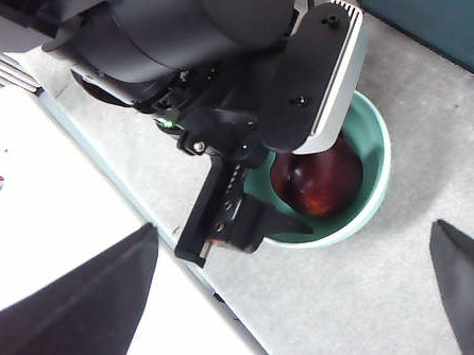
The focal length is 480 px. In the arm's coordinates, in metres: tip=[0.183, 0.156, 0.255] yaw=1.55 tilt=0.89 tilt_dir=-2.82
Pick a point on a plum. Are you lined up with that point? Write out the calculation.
Plum: pixel (317, 179)
Spot straight below the gripper: (426, 310)
Error right in the picture ≈ -0.051 m
Error up in the picture ≈ 0.073 m
Picture right, in the arm's axes = (cos(yaw), sin(yaw)) = (cos(1.55), sin(1.55)) = (0.021, 1.000)
Picture up, in the arm's axes = (-sin(yaw), cos(yaw)) = (-1.000, 0.021)
Move = error right * picture right + error up * picture up = -0.051 * (0.021, 1.000) + 0.073 * (-1.000, 0.021) = (-0.074, -0.049) m
New position = tip + move = (0.183, 0.156) + (-0.074, -0.049) = (0.109, 0.107) m
Distance to move = sqrt((-0.074)^2 + (-0.049)^2) = 0.089 m
Lined up (within 0.02 m)? 0.089 >= 0.02, so no
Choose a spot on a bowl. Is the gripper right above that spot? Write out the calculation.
Bowl: pixel (376, 156)
Spot straight below the gripper: (426, 310)
Error right in the picture ≈ -0.014 m
Error up in the picture ≈ 0.090 m
Picture right, in the arm's axes = (cos(yaw), sin(yaw)) = (cos(1.55), sin(1.55)) = (0.021, 1.000)
Picture up, in the arm's axes = (-sin(yaw), cos(yaw)) = (-1.000, 0.021)
Move = error right * picture right + error up * picture up = -0.014 * (0.021, 1.000) + 0.090 * (-1.000, 0.021) = (-0.090, -0.012) m
New position = tip + move = (0.183, 0.156) + (-0.090, -0.012) = (0.093, 0.144) m
Distance to move = sqrt((-0.090)^2 + (-0.012)^2) = 0.091 m
Lined up (within 0.02 m)? 0.091 >= 0.02, so no
